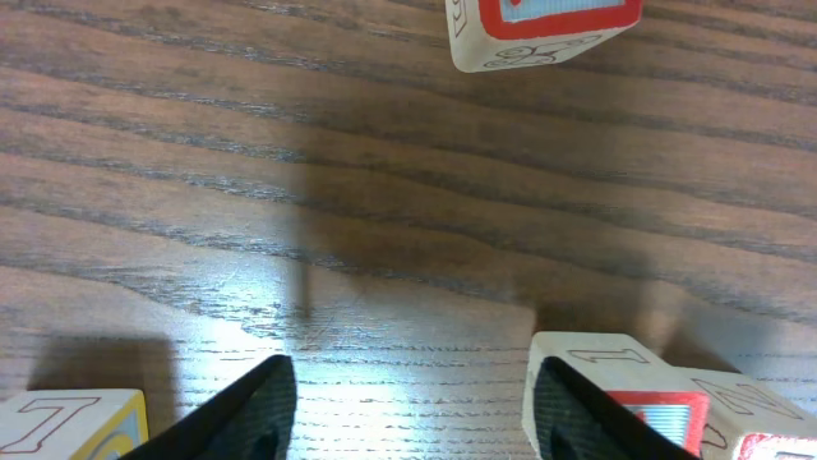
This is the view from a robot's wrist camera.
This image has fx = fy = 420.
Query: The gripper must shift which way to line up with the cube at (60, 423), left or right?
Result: Left
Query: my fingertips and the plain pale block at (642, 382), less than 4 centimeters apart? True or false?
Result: False
